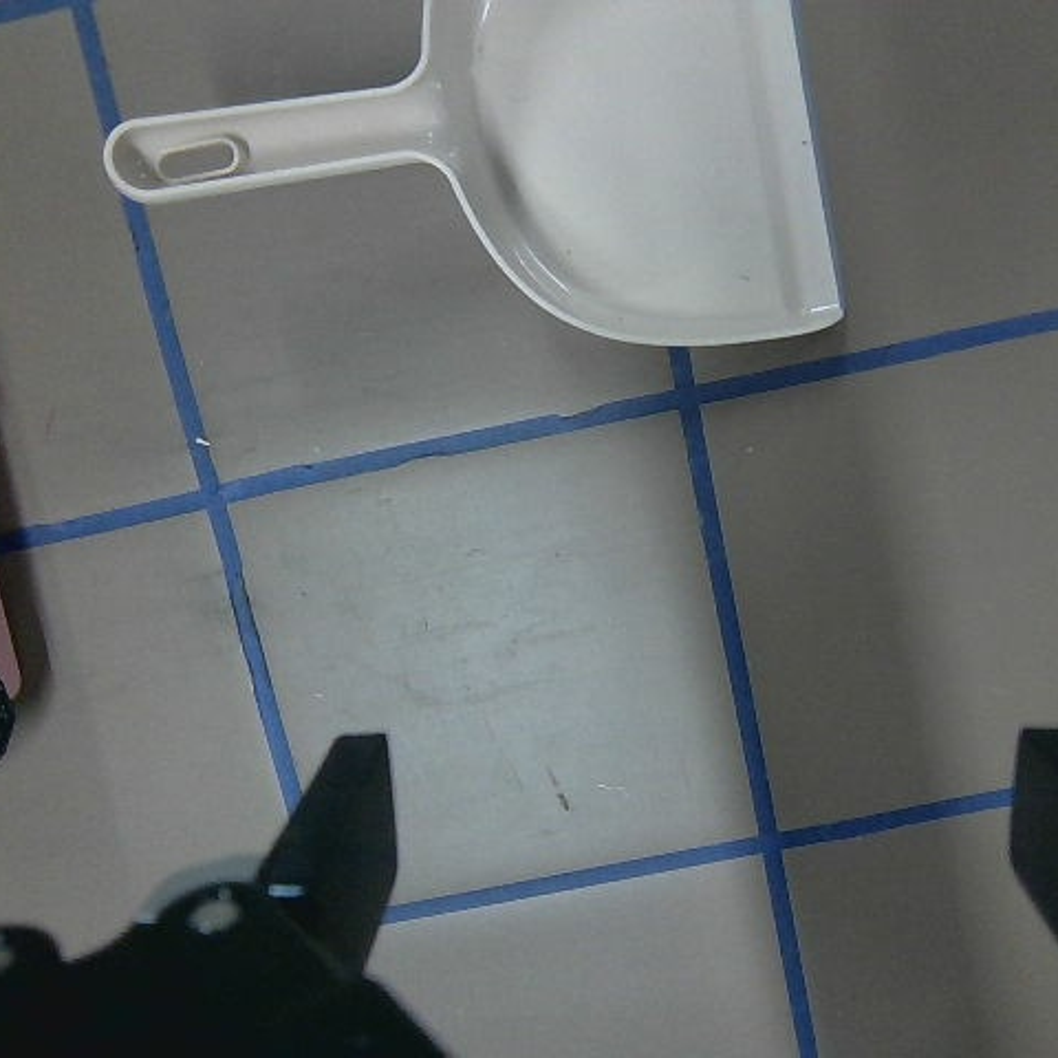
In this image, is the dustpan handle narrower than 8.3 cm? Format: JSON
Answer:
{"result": true}
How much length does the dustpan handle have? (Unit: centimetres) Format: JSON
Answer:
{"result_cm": 14.9}
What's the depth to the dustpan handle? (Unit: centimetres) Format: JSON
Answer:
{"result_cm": 45.4}
